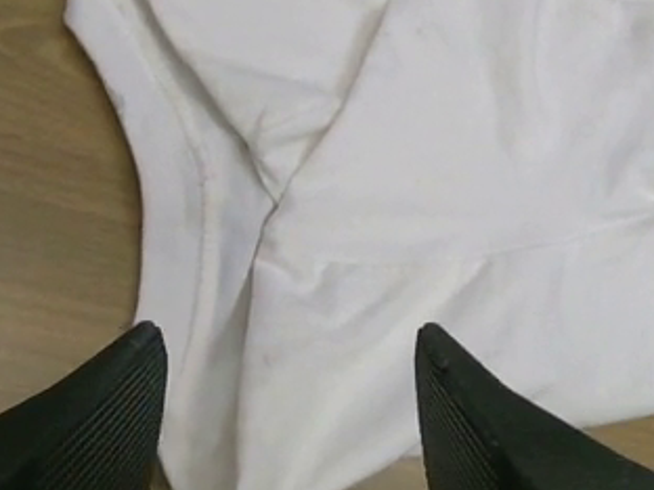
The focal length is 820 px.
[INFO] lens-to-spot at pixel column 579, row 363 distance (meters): 0.373
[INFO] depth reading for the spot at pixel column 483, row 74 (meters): 0.379
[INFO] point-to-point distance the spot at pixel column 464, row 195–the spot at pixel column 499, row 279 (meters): 0.040
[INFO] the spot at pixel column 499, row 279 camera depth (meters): 0.360
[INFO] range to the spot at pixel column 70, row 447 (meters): 0.092
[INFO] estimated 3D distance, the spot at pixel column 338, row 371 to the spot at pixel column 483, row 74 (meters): 0.159
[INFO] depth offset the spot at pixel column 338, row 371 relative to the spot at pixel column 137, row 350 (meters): 0.182
